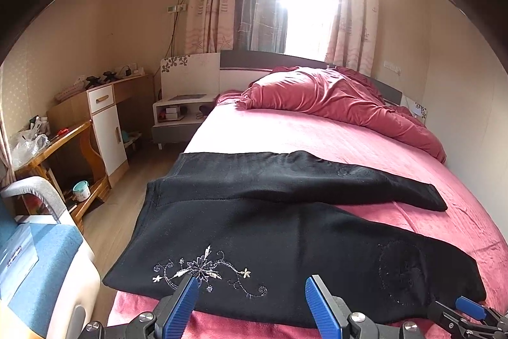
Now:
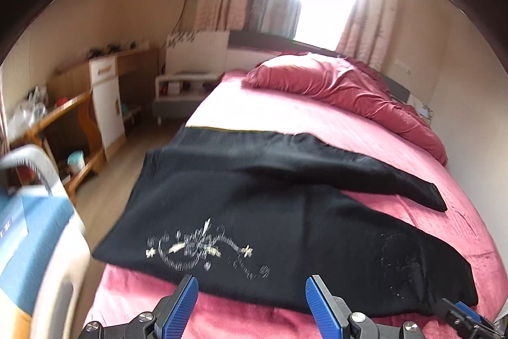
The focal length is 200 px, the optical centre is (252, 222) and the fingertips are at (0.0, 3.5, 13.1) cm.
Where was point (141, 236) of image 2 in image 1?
[147, 264]
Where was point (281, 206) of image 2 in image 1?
[276, 228]
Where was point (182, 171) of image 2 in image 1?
[182, 200]
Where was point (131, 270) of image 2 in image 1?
[140, 295]
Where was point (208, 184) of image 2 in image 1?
[207, 211]
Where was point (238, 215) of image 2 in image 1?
[236, 239]
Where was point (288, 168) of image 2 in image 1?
[282, 189]
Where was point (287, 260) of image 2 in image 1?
[284, 278]
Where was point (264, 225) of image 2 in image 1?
[261, 247]
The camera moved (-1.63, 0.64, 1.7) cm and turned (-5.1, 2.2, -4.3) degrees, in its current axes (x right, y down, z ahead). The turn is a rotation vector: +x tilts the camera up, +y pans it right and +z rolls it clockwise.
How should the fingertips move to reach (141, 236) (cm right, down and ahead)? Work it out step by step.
In image 1: (147, 264)
Lens distortion: too large to triangulate
Estimated depth ≈ 23.2 cm
Right of the camera ≈ -14.7 cm
Down from the camera ≈ 1.9 cm
From the fingertips = (right, down, depth) − fingertips = (-14.7, 1.9, 23.2) − (0.0, 3.5, 13.1) = (-14.7, -1.6, 10.1) cm
Would closing now pinch that exact spot? no
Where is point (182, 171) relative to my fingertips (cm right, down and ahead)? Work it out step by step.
In image 1: (182, 200)
Lens distortion: small
Without the rotation = (182, 200) rotated by (5.1, -2.2, 4.3) degrees = (175, 176)
Shift in x = 175 − 182 = -7 px, too small to triangulate
Estimated depth ≈ 30.5 cm
Right of the camera ≈ -11.4 cm
Down from the camera ≈ -8.3 cm
From the fingertips = (right, down, depth) − fingertips = (-11.4, -8.3, 30.5) − (0.0, 3.5, 13.1) = (-11.4, -11.8, 17.4) cm
Would closing now pinch that exact spot? no
